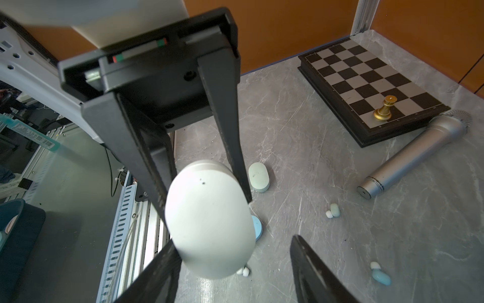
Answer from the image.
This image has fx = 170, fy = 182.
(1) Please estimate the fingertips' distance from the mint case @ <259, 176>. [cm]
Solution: about 26.4 centimeters
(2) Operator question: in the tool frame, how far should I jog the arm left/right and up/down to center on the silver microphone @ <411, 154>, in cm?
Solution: 31.3 centimeters right, then 5.9 centimeters down
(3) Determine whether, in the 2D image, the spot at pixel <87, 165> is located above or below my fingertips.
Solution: above
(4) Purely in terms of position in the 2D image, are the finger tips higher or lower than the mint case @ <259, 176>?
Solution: lower
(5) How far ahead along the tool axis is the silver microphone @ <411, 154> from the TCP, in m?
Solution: about 0.197 meters
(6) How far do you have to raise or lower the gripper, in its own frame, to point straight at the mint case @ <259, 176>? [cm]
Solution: 12.5 centimeters down
